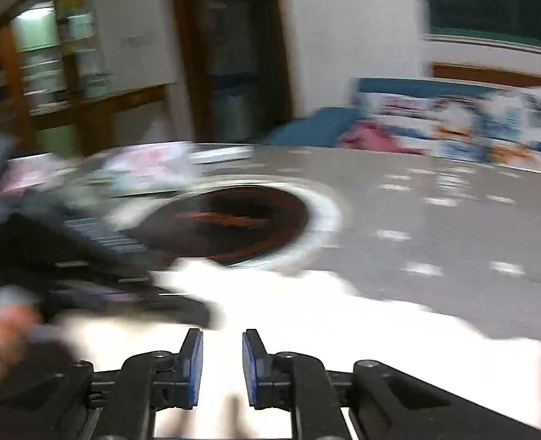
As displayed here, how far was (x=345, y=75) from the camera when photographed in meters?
2.050

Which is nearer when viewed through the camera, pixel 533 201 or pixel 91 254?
pixel 91 254

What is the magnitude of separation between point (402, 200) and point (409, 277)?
0.176 metres

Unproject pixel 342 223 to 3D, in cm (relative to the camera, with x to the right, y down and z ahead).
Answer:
(8.2, 0.3, 41.6)

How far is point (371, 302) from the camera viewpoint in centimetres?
25.9

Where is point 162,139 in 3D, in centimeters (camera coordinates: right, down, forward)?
(-82.5, -63.3, 276.2)

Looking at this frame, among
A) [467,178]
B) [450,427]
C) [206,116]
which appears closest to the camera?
[450,427]

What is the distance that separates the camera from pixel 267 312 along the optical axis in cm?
25.5

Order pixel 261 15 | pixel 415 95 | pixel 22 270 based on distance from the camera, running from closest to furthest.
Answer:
pixel 22 270 → pixel 415 95 → pixel 261 15

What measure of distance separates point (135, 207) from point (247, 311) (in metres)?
0.335

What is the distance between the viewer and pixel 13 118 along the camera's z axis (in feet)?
11.598

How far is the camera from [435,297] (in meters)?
0.277

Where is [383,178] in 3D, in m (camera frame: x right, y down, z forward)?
(0.169, -0.062, 0.538)

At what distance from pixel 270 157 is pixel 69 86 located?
3250 millimetres

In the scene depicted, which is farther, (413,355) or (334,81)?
(334,81)

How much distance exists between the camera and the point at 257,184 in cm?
56.5

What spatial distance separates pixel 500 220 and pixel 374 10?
1876 mm

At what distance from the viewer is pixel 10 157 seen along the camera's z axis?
0.195m

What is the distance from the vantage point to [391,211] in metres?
0.431

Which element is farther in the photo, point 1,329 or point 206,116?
point 206,116

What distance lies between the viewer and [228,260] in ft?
1.205

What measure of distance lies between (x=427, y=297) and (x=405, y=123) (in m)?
1.692

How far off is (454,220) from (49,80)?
5044 mm
